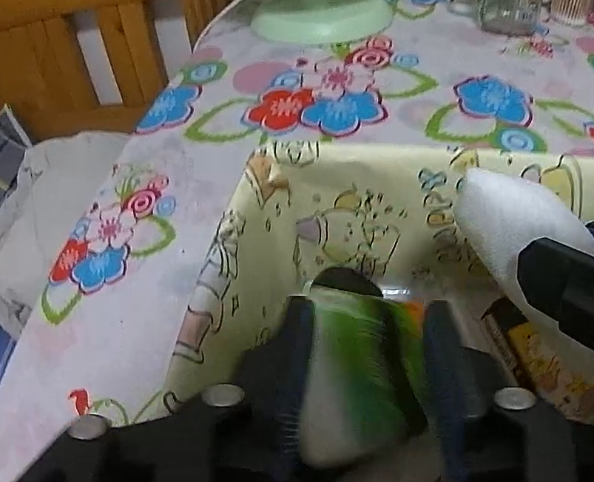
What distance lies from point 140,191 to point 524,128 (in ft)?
1.032

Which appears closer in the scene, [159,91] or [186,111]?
[186,111]

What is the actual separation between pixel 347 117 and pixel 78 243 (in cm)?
23.8

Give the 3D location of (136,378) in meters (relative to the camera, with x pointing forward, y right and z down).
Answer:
(0.233, -0.090, 0.077)

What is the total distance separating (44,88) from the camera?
0.744 metres

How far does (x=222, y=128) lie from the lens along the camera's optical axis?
1.238 ft

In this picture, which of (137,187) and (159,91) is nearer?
(137,187)

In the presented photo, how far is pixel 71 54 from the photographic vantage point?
0.692 meters

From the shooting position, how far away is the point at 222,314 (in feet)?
0.499

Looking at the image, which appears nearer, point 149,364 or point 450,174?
point 450,174

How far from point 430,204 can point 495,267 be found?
7.5cm

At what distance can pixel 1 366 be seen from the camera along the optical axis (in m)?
0.585

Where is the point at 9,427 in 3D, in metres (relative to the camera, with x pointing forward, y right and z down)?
(0.214, -0.172, 0.113)

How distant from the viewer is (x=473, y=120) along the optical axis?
35.1 cm

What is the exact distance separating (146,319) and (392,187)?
0.164 m

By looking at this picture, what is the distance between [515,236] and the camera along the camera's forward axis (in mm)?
115

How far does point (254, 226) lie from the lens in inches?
7.04
